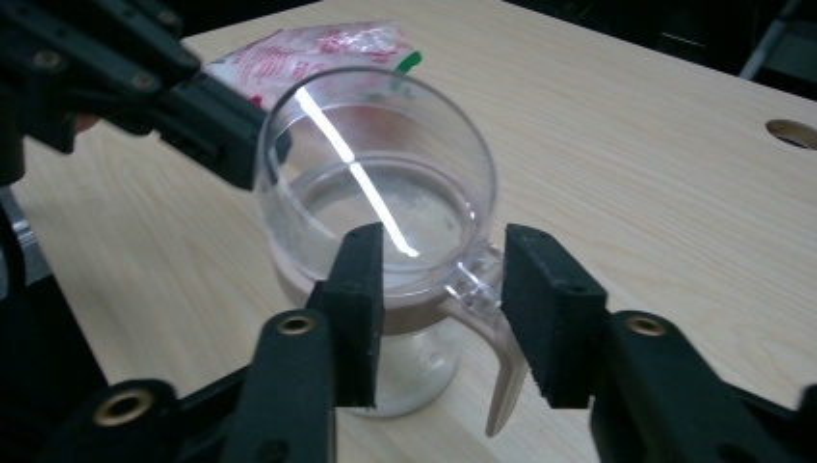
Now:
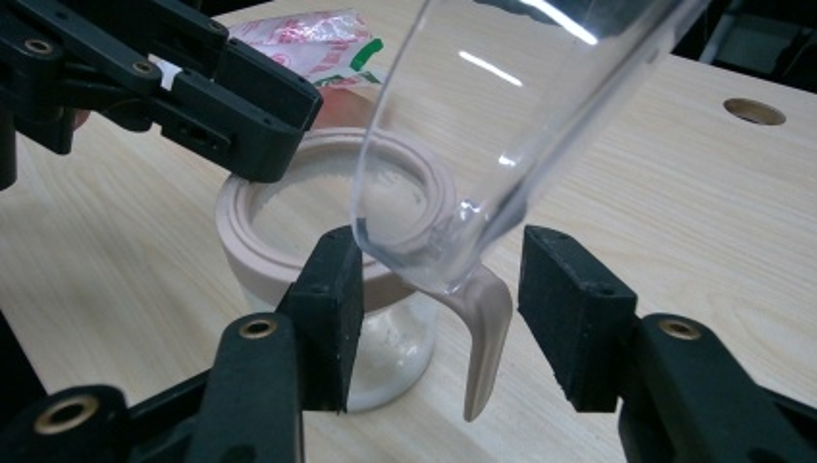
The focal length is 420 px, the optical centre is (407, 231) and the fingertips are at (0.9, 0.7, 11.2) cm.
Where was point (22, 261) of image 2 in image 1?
[83, 253]
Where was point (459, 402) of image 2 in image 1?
[481, 416]
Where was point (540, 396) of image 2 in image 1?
[560, 416]
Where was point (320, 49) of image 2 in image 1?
[361, 60]
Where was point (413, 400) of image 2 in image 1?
[437, 410]
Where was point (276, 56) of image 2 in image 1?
[319, 67]
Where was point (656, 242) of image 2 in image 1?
[684, 268]
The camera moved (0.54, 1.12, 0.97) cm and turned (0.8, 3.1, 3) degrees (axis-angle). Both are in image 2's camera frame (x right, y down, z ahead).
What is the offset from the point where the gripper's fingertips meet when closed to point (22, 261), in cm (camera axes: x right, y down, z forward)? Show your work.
In image 1: (83, 253)
Lens distortion: small
Without the rotation = (83, 253) rotated by (-0.8, -3.1, -3) degrees = (47, 278)
Disparity in x = 47 - 22 = 25 px
Pixels from centre = 47 - 407 = -360 px
Depth = (focal length × move right - pixels from centre × move ahead) / disparity = (420 × 0.54 - (-360) × 0.97) / 25 = (226.8 - (-349.2)) / 25 = 576 / 25 = 23.0 cm
Right of the camera ≈ -21.3 cm
Down from the camera ≈ 1.7 cm
Offset = (right, down, depth) - fingertips = (-21.3, 1.7, 23.0) - (0.9, 0.7, 11.2) = (-22.2, 1.0, 11.8) cm
Between the fingers? no
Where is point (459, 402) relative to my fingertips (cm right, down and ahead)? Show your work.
In image 1: (481, 416)
Lens distortion: small
Without the rotation = (481, 416) rotated by (-0.8, -3.1, -3) degrees = (468, 418)
Disparity in y = 418 - 402 = 16 px
Pixels from centre = 418 - 231 = 187 px
Depth = (focal length × move down - pixels from centre × move ahead) / disparity = (420 × 1.12 - 187 × 0.97) / 16 = (470.4 - 181.39) / 16 = 289.01 / 16 = 18.1 cm
Right of the camera = (x - centre x) × depth / focal length = (459 - 407) × 18.1 / 420 = 2.2 cm
Down from the camera = (y - centre y) × depth / focal length = (402 - 231) × 18.1 / 420 = 7.4 cm
Offset = (right, down, depth) - fingertips = (2.2, 7.4, 18.1) - (0.9, 0.7, 11.2) = (1.3, 6.7, 6.9) cm
Between the fingers? no
